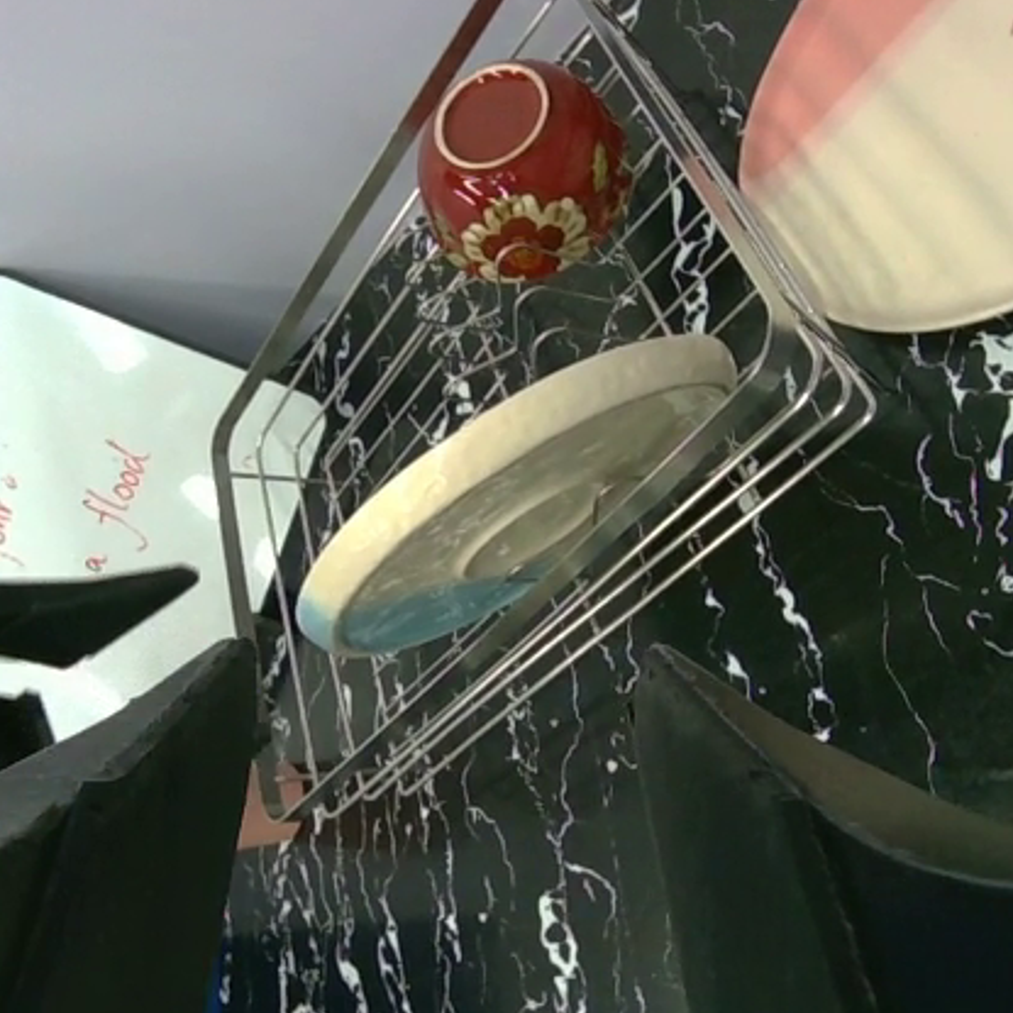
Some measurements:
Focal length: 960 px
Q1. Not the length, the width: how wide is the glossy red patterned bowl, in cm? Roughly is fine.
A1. 11

